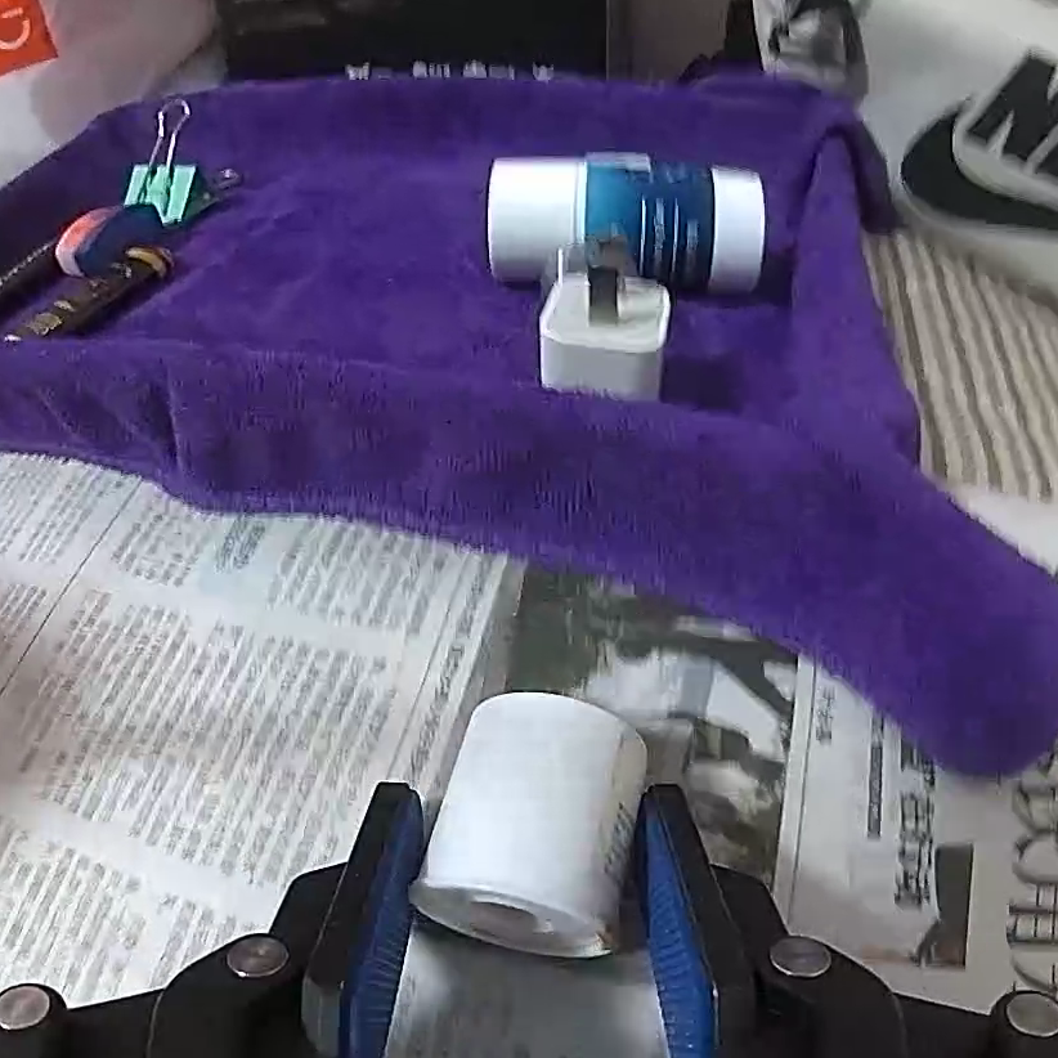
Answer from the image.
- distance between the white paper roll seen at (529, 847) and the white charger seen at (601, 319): 109mm.
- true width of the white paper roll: 27mm.
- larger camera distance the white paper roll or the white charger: The white charger.
